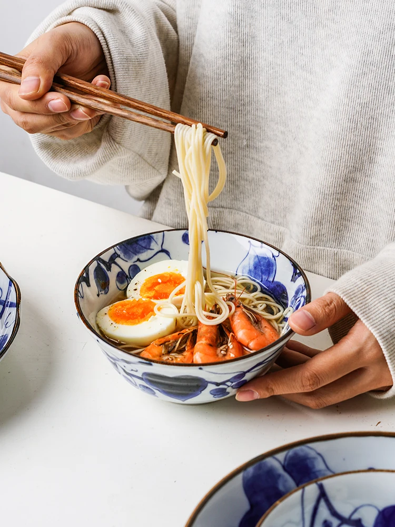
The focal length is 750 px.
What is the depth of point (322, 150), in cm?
60.7
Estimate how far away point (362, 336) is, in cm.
45.3
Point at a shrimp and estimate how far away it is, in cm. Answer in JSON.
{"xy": [250, 326], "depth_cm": 49.2}
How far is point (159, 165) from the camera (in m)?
0.685
